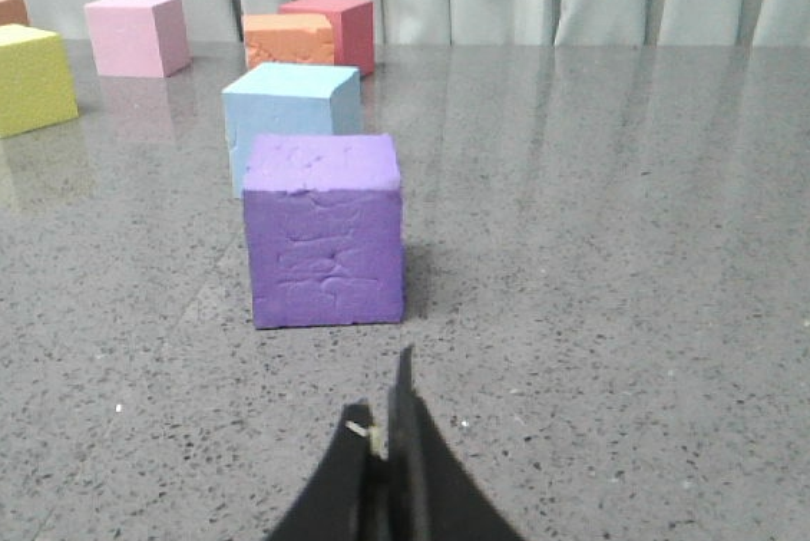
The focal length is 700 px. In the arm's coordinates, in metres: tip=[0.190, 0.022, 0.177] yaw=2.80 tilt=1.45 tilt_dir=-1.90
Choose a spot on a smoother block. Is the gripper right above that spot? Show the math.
Smoother block: at (280, 98)
Going straight down, the gripper lands at: (390, 455)
Gap right in the picture ≈ -0.052 m
Gap up in the picture ≈ 0.270 m
Picture right, in the arm's axes = (cos(yaw), sin(yaw)) = (cos(2.80), sin(2.80)) = (-0.942, 0.335)
Picture up, in the arm's axes = (-sin(yaw), cos(yaw)) = (-0.335, -0.942)
Move = gap right × picture right + gap up × picture up = -0.052 × (-0.942, 0.335) + 0.270 × (-0.335, -0.942) = (-0.041, -0.272) m
New position = tip + move = (0.190, 0.022) + (-0.041, -0.272) = (0.149, -0.250) m
Distance to move = √((-0.041)² + (-0.272)²) = 0.275 m
Lined up (within 0.02 m)? 0.275 ≥ 0.02, so no
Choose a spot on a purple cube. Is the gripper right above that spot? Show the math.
Purple cube: at (321, 193)
Going straight down, the gripper lands at: (390, 455)
Gap right in the picture ≈ -0.023 m
Gap up in the picture ≈ 0.148 m
Picture right, in the arm's axes = (cos(yaw), sin(yaw)) = (cos(2.80), sin(2.80)) = (-0.942, 0.335)
Picture up, in the arm's axes = (-sin(yaw), cos(yaw)) = (-0.335, -0.942)
Move = gap right × picture right + gap up × picture up = -0.023 × (-0.942, 0.335) + 0.148 × (-0.335, -0.942) = (-0.028, -0.147) m
New position = tip + move = (0.190, 0.022) + (-0.028, -0.147) = (0.162, -0.125) m
Distance to move = √((-0.028)² + (-0.147)²) = 0.150 m
Lined up (within 0.02 m)? 0.150 ≥ 0.02, so no
